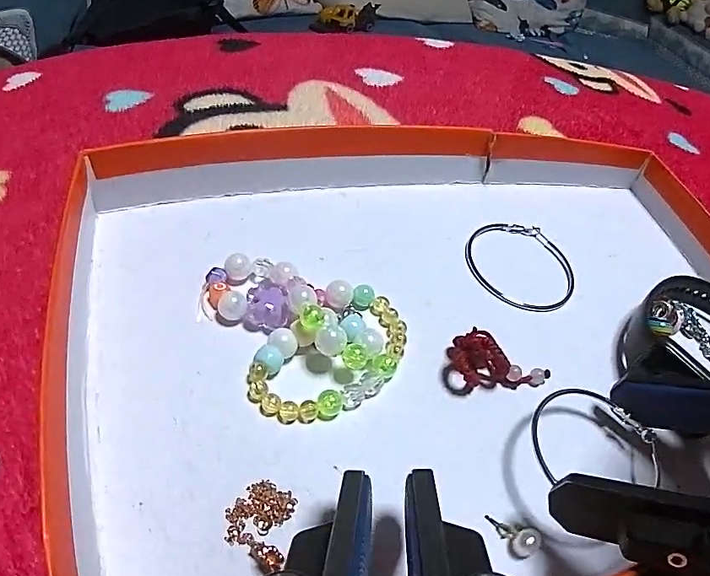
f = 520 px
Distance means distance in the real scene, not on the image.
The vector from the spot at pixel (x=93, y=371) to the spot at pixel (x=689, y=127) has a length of 569 mm.
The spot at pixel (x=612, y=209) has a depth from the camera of 300 mm.
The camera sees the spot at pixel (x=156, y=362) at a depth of 179 mm.
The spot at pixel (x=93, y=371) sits 172 mm from the camera.
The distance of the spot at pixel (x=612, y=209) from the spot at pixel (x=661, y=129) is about 214 mm.
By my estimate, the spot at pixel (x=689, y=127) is 454 mm from the camera.
